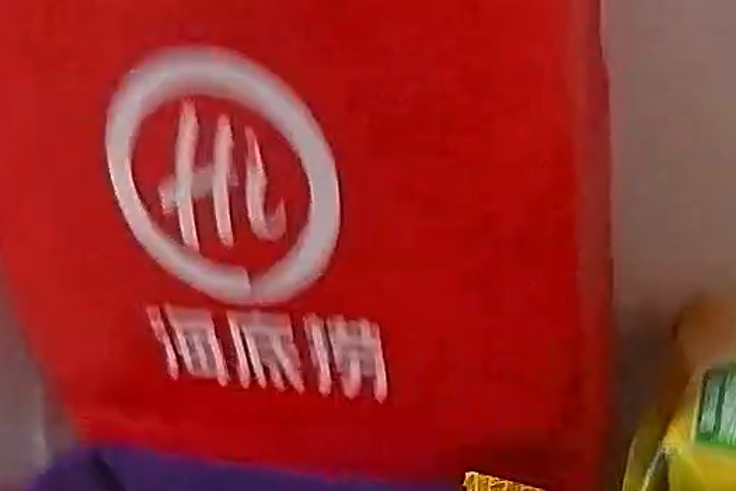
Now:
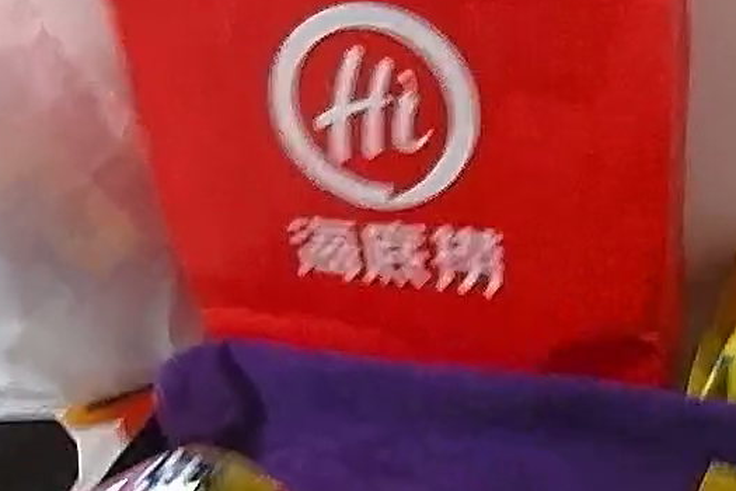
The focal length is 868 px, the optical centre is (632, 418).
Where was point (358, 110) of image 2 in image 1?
[204, 185]
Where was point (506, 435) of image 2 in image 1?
out of view
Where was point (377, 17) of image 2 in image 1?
[216, 75]
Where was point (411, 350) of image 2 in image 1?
[297, 457]
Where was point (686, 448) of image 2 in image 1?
out of view
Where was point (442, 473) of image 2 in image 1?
out of view
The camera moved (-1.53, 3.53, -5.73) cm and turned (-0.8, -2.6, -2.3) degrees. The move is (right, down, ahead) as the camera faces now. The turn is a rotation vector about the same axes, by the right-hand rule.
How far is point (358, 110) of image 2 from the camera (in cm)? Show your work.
Match in image 1: (204, 185)
Lens distortion: too large to triangulate
Depth: about 29.7 cm
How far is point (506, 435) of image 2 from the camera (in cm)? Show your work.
Match in image 1: out of view, so can't triangulate
Depth: about 36.8 cm
